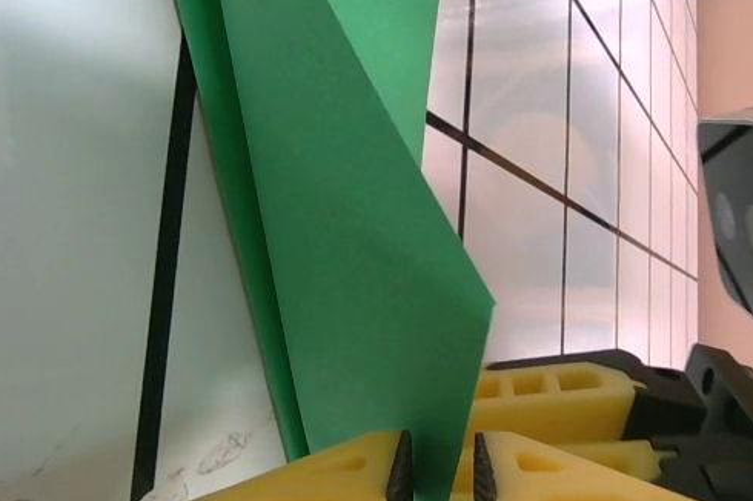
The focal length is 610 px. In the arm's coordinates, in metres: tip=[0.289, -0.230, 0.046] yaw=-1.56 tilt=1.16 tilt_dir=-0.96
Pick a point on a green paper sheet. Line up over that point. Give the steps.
Green paper sheet: pixel (409, 326)
Spot straight below the gripper: (260, 430)
Gap right in the picture ≈ -0.013 m (measured parallel to the ground, though from here the point appears right of the landing spot)
Gap up in the picture ≈ 0.020 m
Picture right, in the arm's axes = (cos(yaw), sin(yaw)) = (cos(-1.56), sin(-1.56)) = (0.011, -1.000)
Picture up, in the arm's axes = (-sin(yaw), cos(yaw)) = (1.000, 0.011)
Move = gap right × picture right + gap up × picture up = -0.013 × (0.011, -1.000) + 0.020 × (1.000, 0.011) = (0.020, 0.013) m
Goal = tip + move = (0.289, -0.230) + (0.020, 0.013) = (0.309, -0.217) m
Length of the move = √(0.020² + 0.013²) = 0.024 m
Lined up before the move (within 0.02 m)? 0.024 ≥ 0.02, so no
